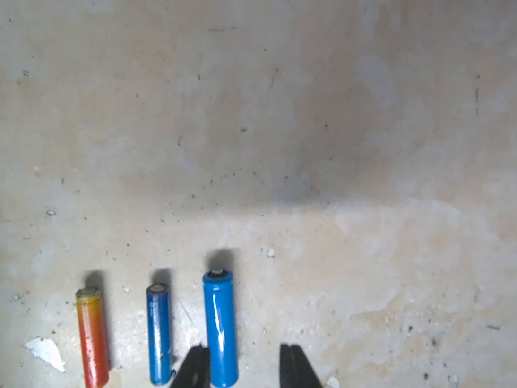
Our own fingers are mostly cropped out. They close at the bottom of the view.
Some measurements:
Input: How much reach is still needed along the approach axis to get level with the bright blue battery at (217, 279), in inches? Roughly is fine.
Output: Something like 2 in.
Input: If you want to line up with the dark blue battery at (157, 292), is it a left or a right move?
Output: Easy: left.
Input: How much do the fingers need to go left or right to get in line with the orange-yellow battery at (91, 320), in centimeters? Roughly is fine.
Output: For the orange-yellow battery at (91, 320): 6 cm left.
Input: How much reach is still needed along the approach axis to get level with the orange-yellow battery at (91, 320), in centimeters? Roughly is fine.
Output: About 4 cm.
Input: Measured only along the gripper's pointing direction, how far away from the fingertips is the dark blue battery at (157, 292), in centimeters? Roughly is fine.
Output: 4 cm along the approach axis.
